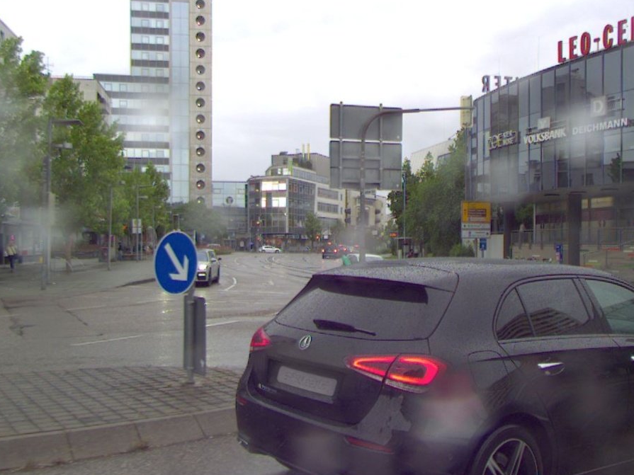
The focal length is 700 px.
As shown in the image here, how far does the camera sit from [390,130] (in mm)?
21480

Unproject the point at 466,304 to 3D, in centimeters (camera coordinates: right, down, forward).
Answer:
(77, 33, 356)

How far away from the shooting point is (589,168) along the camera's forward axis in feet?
106

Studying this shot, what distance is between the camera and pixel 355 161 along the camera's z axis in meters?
21.2

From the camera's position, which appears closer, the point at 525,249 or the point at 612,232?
the point at 612,232

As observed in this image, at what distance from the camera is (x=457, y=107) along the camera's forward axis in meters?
22.5

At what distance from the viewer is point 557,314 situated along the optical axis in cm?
393

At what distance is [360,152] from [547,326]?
17402 mm

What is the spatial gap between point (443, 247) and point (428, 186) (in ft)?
18.1

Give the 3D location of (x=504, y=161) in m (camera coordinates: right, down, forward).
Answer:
(12.22, -4.75, 45.30)

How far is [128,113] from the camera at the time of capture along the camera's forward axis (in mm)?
6510

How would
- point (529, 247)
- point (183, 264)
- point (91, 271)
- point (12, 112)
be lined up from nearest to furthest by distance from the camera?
1. point (91, 271)
2. point (183, 264)
3. point (12, 112)
4. point (529, 247)

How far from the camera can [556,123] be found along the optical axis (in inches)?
1561

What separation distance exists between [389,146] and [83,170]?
24604 mm

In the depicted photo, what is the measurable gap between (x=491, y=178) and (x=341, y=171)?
36818 millimetres

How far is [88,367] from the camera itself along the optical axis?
646 cm

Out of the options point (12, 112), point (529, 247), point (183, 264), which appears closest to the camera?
point (183, 264)

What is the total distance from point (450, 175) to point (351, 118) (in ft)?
139

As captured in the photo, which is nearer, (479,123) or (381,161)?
(381,161)

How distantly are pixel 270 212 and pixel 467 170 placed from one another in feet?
151

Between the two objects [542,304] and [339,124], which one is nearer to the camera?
[542,304]

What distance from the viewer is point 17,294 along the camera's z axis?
20035 mm

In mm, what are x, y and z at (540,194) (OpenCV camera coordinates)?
(16369, -3024, 50710)
